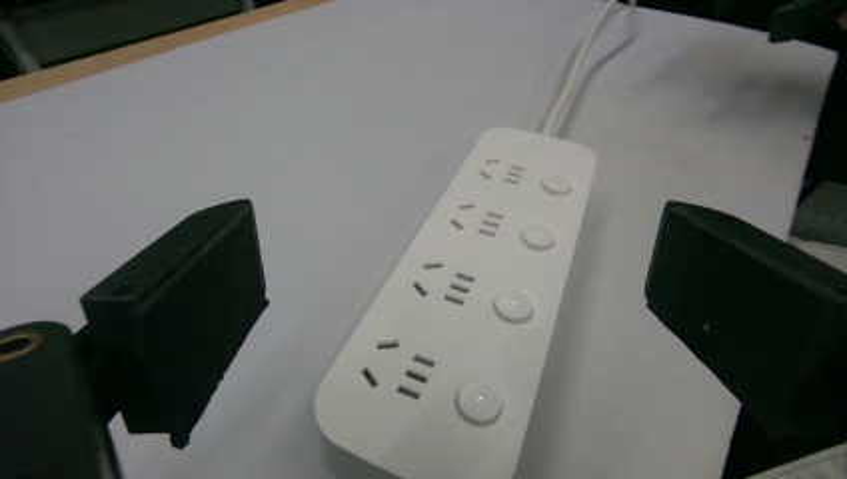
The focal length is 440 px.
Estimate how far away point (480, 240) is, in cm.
19.6
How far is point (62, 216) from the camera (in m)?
0.252
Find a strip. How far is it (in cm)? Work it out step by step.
Location: (470, 308)
Edge pixels: (385, 283), (551, 327)
Size in the image = sqrt((551 - 385)^2 + (327 - 283)^2) = 172 px
True size ≈ 6.7 cm
Depth = focal length * true size / size in the image = 440 * 6.7 / 172 = 17.1 cm
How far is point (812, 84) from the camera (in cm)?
38.5
